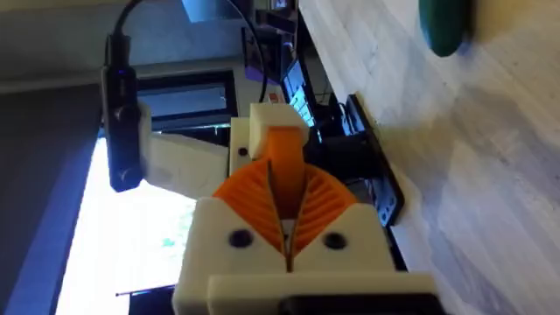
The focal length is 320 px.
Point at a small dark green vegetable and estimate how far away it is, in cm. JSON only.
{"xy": [446, 25], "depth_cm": 23.4}
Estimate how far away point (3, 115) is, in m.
3.431
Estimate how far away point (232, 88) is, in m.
3.930
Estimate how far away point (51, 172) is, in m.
3.021
